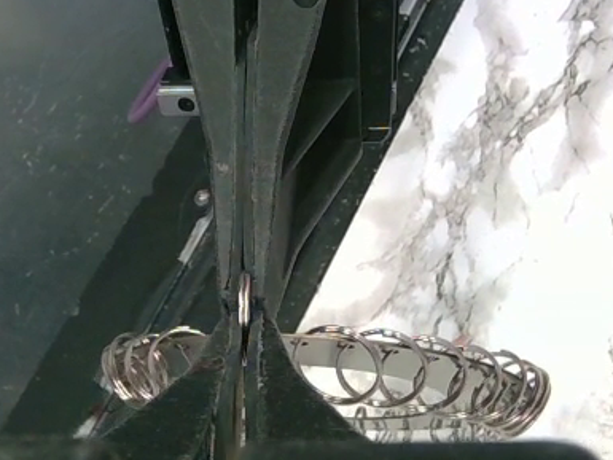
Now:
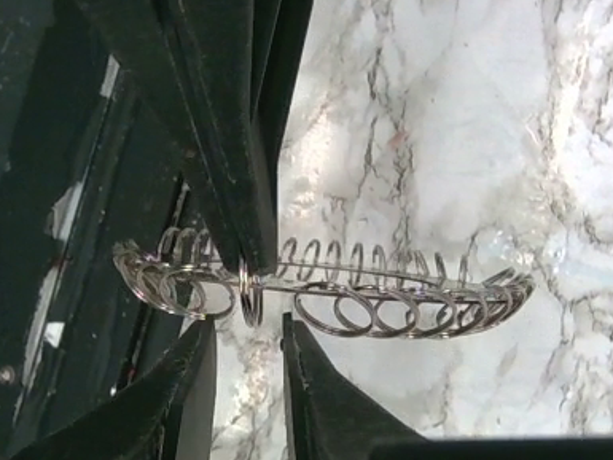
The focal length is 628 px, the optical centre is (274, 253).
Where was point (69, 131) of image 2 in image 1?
[141, 288]
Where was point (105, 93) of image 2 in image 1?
[183, 259]
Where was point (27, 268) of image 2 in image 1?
[67, 411]
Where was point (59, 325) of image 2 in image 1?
out of view
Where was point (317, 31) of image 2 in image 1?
[392, 230]
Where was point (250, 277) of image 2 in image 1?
moved
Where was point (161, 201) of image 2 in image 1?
hidden
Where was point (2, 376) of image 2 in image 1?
out of view
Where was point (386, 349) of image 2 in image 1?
out of view
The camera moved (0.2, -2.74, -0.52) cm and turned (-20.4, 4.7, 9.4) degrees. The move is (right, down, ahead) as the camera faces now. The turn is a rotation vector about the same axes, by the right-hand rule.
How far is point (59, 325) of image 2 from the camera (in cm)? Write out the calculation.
Match in image 1: out of view, so can't triangulate
Depth by eye ≈ 40.0 cm
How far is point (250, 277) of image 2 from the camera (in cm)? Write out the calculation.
Match in image 1: it moved, so can't triangulate
Depth by eye ≈ 15.4 cm
